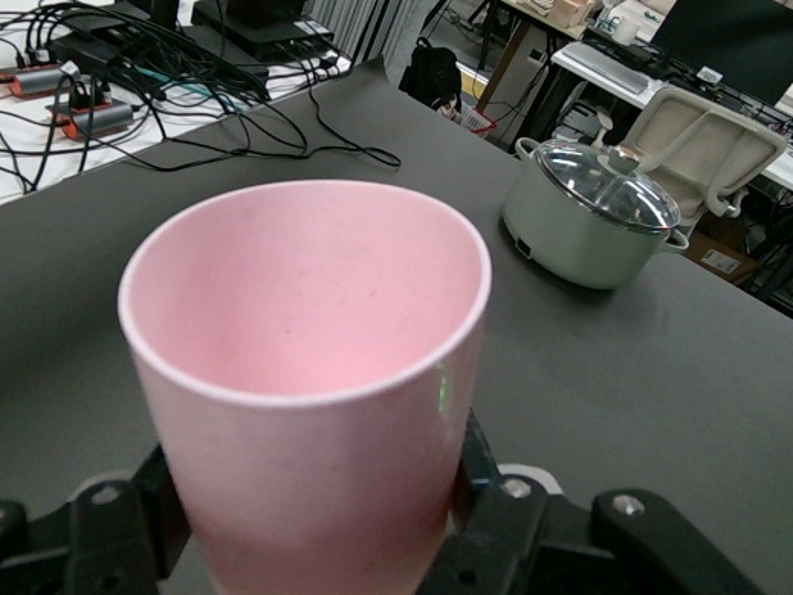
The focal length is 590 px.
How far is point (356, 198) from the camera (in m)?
0.137
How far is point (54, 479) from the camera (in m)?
0.450
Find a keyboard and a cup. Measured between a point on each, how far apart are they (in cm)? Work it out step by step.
Keyboard: pixel (592, 58), depth ≈ 221.5 cm
Cup: pixel (303, 318), depth ≈ 14.8 cm
Gap across the image ≈ 109.7 cm
Depth gap = 221.5 - 14.8 = 206.7 cm
Straight-line distance = sqrt(gap across the image^2 + depth gap^2) = sqrt(109.7^2 + 206.7^2) = 234.0 cm
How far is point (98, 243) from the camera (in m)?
0.648
